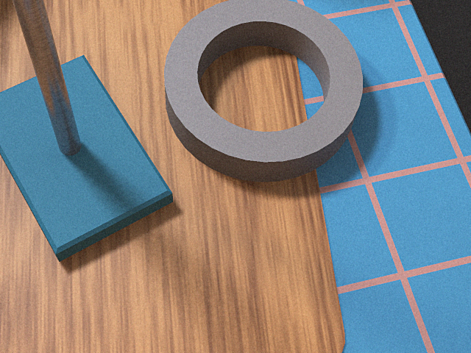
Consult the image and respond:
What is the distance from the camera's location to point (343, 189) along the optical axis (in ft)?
1.429

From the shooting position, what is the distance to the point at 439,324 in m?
0.402

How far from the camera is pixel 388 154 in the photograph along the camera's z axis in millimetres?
447

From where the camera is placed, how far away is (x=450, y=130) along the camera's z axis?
0.457 m

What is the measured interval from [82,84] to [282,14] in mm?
125

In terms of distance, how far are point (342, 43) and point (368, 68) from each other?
0.106 feet

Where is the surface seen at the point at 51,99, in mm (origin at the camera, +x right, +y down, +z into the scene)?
(-88, -37, 369)

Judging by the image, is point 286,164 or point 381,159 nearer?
point 286,164

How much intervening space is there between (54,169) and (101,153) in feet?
0.087

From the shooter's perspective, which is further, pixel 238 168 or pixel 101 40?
pixel 101 40

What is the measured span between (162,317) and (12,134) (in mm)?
131

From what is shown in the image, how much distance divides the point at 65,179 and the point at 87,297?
0.212 feet

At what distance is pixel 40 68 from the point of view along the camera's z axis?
346 mm

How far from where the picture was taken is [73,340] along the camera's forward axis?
38.8cm

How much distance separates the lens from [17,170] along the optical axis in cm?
41.3

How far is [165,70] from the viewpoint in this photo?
1.431 feet

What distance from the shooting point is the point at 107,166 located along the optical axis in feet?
1.367

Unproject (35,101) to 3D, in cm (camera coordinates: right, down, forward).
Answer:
(-11.3, -4.2, 43.3)

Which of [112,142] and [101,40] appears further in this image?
[101,40]

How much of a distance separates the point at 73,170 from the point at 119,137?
0.104 feet

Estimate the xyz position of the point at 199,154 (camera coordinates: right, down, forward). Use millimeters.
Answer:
(-20, -12, 431)
